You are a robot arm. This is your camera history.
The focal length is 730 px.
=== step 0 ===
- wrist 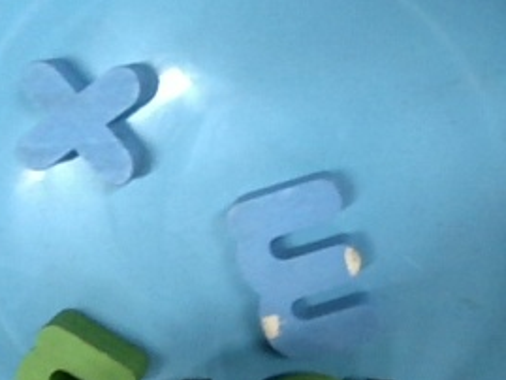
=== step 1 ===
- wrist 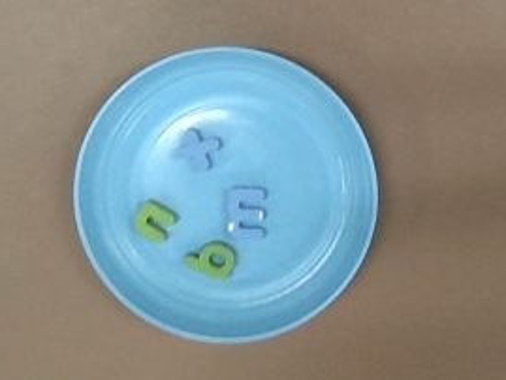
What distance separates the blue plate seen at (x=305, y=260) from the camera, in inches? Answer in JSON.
{"result_in": 20.2}

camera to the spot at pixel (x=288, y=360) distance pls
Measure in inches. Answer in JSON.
{"result_in": 21.1}

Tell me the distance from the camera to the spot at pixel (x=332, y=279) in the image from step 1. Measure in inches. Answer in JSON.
{"result_in": 19.8}

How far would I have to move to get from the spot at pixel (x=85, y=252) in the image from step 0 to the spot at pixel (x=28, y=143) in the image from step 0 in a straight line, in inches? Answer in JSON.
{"result_in": 1.0}

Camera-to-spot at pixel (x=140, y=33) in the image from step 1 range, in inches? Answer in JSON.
{"result_in": 19.5}

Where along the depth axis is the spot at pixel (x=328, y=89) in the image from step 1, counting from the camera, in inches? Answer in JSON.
{"result_in": 18.4}

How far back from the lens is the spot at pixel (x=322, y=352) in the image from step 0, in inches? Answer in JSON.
{"result_in": 6.1}

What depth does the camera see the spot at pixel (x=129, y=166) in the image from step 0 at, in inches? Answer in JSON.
{"result_in": 6.1}

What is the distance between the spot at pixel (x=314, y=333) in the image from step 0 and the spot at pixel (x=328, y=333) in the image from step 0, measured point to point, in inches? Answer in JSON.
{"result_in": 0.1}

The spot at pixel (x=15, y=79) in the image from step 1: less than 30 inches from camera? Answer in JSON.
{"result": true}

